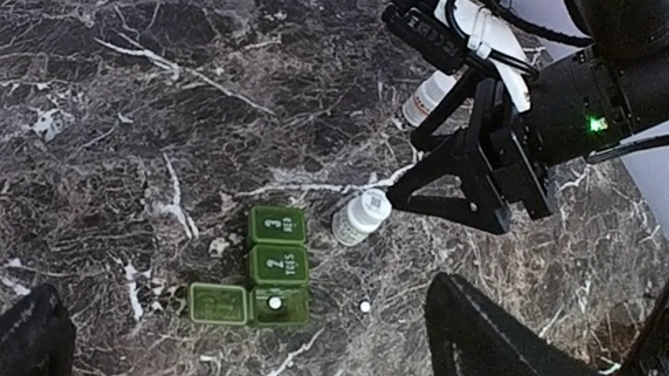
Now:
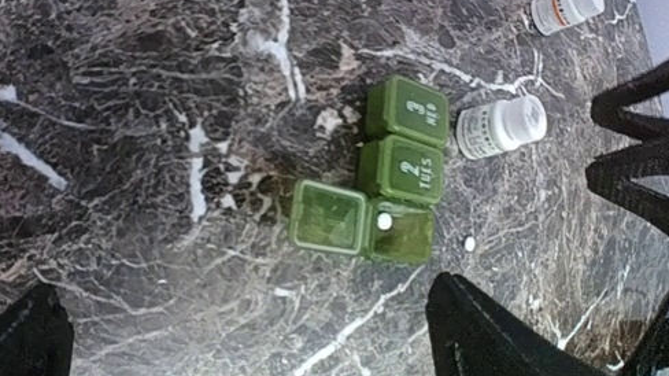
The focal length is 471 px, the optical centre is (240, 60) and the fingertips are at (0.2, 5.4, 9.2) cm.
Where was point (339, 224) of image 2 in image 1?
[228, 307]
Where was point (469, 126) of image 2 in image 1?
[337, 223]
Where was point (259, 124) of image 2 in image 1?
[169, 256]
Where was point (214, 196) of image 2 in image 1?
[147, 304]
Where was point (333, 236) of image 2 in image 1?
[225, 315]
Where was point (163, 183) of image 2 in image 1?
[114, 300]
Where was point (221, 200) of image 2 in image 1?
[152, 305]
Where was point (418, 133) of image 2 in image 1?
[278, 240]
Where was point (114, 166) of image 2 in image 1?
[83, 294]
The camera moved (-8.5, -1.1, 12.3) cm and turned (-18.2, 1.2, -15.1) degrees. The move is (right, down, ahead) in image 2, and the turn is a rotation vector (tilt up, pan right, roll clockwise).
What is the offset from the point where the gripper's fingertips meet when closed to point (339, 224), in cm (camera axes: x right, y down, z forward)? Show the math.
In image 1: (228, 307)
Lens distortion: too large to triangulate
Depth by eye ≈ 18.4 cm
Right of the camera ≈ 4.1 cm
Down from the camera ≈ 6.8 cm
From the fingertips = (right, down, depth) - fingertips = (4.1, 6.8, 18.4) - (0.2, 5.4, 9.2) = (3.9, 1.4, 9.2) cm
Between the fingers? no
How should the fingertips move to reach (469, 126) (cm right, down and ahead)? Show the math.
In image 1: (337, 223)
Lens distortion: too large to triangulate
Depth by eye ≈ 24.7 cm
Right of the camera ≈ 13.1 cm
Down from the camera ≈ 3.8 cm
From the fingertips = (right, down, depth) - fingertips = (13.1, 3.8, 24.7) - (0.2, 5.4, 9.2) = (12.9, -1.6, 15.5) cm
Between the fingers? no
